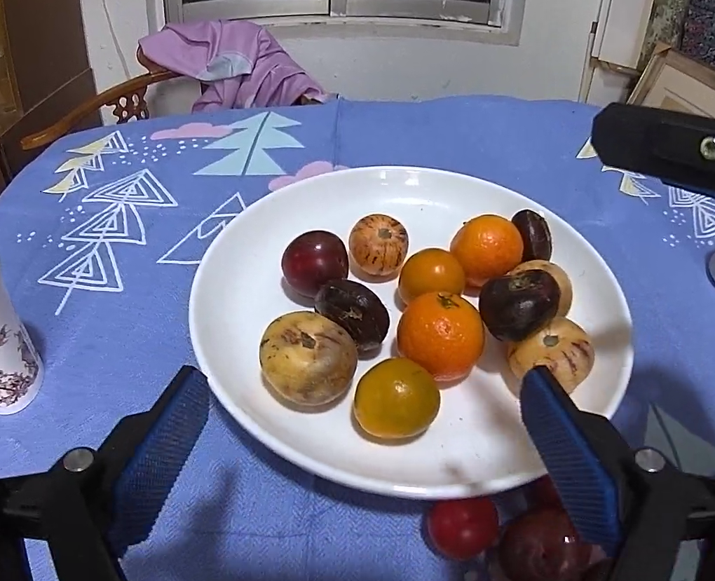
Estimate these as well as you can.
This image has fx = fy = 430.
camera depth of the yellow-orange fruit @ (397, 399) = 18 centimetres
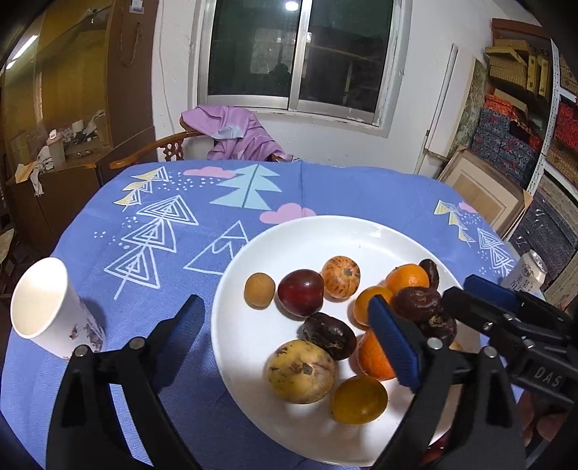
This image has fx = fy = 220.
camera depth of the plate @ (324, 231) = 25 centimetres
